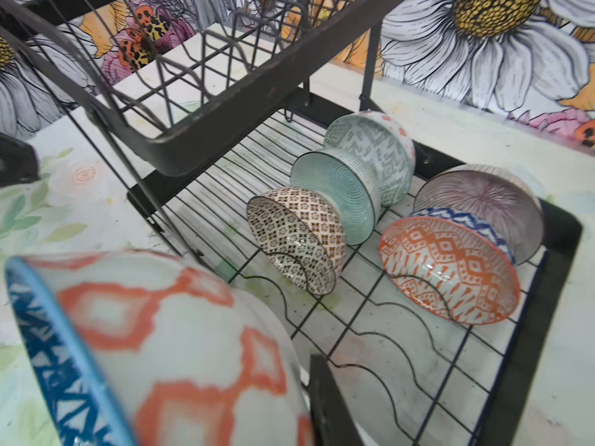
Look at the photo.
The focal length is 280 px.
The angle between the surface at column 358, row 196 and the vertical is 7°.
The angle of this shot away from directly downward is 32°.
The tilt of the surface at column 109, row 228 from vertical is 90°.
